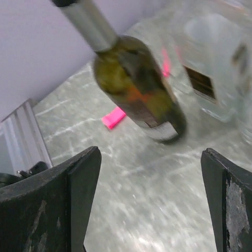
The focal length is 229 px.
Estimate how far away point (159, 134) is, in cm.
35.3
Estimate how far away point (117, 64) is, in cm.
23.6
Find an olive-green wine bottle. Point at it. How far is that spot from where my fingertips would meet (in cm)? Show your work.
Where the fingertips would meet: at (150, 153), depth ~ 14.9 cm
Olive-green wine bottle: at (140, 97), depth ~ 27.0 cm
Forward = object depth - fingertip depth = 27.0 - 14.9 = 12.1 cm
Right of the fingertips ~ -1.7 cm
Down from the fingertips ~ -5.1 cm
Distance = sqrt(forward**2 + right**2 + down**2) = sqrt(12.1**2 + (-1.7)**2 + (-5.1)**2) = 13.2 cm
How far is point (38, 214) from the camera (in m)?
0.075
